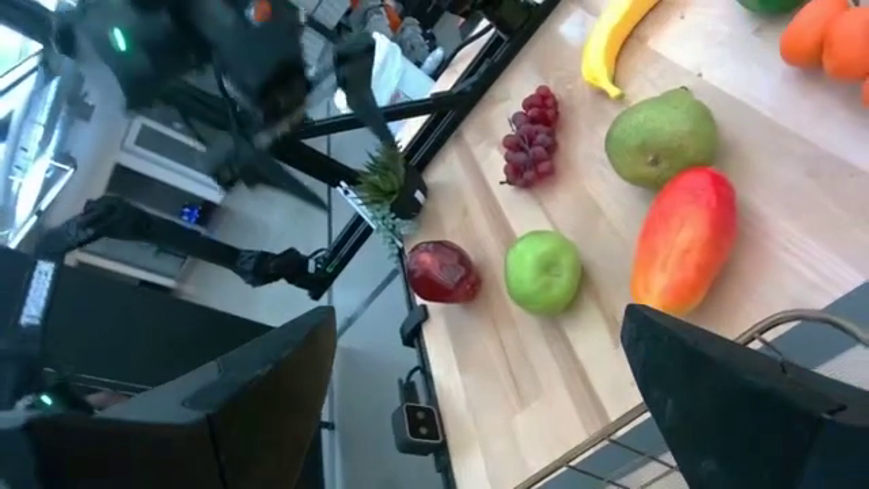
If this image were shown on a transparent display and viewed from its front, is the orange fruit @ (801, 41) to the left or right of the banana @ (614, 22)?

right

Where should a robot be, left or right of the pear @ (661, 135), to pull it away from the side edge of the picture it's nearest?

left

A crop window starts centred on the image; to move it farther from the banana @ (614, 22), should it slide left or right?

left

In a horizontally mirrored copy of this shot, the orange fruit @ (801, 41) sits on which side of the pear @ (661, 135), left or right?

left

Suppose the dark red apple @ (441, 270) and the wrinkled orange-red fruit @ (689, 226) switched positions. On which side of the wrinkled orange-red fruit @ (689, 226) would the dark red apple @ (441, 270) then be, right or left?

right

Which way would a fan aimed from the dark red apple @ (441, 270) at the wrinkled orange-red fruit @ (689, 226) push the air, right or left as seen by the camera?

right

